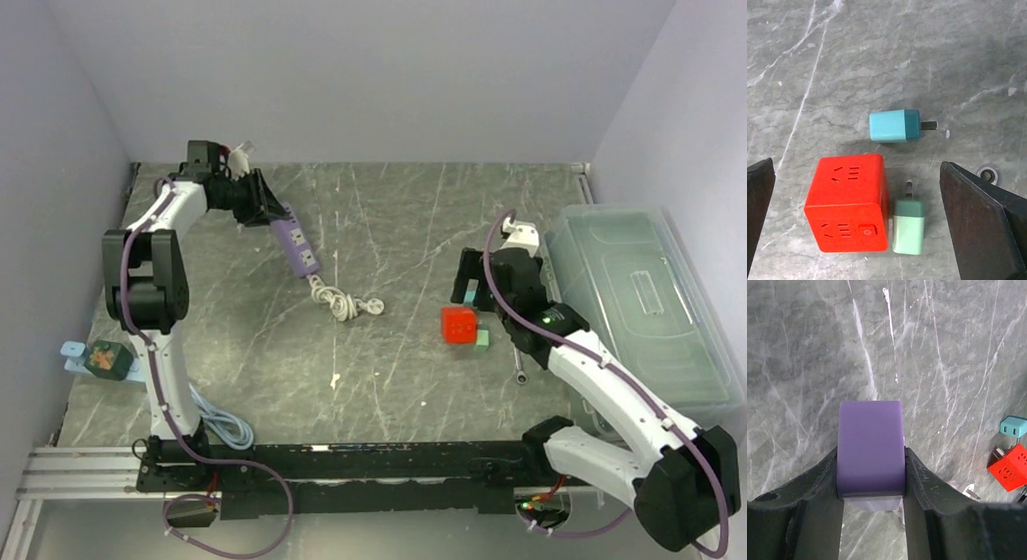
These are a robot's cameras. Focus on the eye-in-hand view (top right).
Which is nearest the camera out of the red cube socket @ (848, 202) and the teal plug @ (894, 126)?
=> The red cube socket
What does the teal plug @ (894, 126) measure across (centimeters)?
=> About 2.8cm
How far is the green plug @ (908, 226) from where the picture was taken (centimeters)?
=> About 24.1cm
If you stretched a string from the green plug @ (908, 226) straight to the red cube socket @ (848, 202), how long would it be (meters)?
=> About 0.062m
